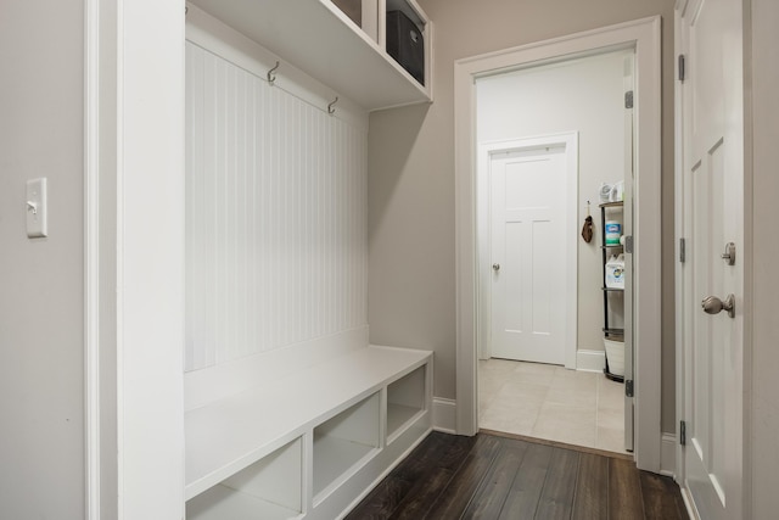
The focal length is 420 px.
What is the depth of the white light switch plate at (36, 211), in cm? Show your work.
Edge pixels: (36, 178), (36, 238)
Physical span ~ 11.7 cm
Span in pixels = 238 - 178 = 60 px
Depth = focal length * physical span / span in pixels = 420 * 11.7 / 60 = 81.9 cm
